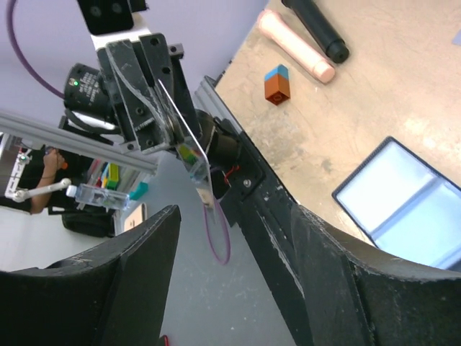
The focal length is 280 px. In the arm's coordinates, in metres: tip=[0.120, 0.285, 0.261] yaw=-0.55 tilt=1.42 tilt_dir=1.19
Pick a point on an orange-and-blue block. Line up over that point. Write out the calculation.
Orange-and-blue block: at (277, 78)
Spot straight below the gripper: (408, 263)
Offset right in the picture: about -0.113 m
Offset up in the picture: about 0.315 m
Picture right, in the arm's axes = (cos(yaw), sin(yaw)) = (cos(-0.55), sin(-0.55)) = (0.853, -0.523)
Picture up, in the arm's axes = (-sin(yaw), cos(yaw)) = (0.523, 0.853)
Move = offset right * picture right + offset up * picture up = -0.113 * (0.853, -0.523) + 0.315 * (0.523, 0.853) = (0.068, 0.328) m
Goal = tip + move = (0.120, 0.285) + (0.068, 0.328) = (0.188, 0.613) m
Distance to move = sqrt(0.068^2 + 0.328^2) = 0.335 m
Lined up already (within 0.02 m)? 0.335 >= 0.02, so no
